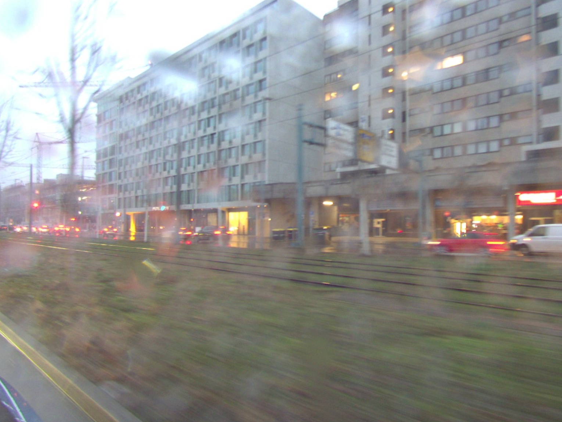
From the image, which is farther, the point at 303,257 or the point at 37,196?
the point at 37,196

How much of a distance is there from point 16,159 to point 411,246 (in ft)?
88.3

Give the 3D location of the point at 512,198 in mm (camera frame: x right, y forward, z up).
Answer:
(19284, 29626, 1053)

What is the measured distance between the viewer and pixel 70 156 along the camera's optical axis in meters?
7.95

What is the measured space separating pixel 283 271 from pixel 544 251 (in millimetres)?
19664

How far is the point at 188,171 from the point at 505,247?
177 ft

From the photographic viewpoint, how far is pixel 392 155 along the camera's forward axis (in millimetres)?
24904

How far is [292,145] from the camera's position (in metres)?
53.8

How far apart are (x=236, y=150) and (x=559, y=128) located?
131 ft

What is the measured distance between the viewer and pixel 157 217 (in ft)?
248

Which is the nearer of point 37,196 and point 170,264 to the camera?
point 170,264

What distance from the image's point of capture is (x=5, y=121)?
15276 millimetres

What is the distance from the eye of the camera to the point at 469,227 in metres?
37.6

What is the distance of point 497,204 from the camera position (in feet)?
100

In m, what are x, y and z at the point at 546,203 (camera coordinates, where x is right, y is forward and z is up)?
(20.95, 27.86, 0.54)

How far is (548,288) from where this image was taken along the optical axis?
25.5ft

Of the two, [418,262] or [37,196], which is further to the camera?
[37,196]

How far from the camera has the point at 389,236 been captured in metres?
43.5

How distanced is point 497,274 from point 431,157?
38.9 metres

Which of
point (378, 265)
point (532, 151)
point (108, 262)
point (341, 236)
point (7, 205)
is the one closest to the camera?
point (378, 265)

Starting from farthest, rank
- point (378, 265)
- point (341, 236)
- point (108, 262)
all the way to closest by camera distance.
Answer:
point (341, 236)
point (108, 262)
point (378, 265)

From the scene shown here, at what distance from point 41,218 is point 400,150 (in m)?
48.3

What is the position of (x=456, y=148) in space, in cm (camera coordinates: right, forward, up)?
(2169, 4416, 744)
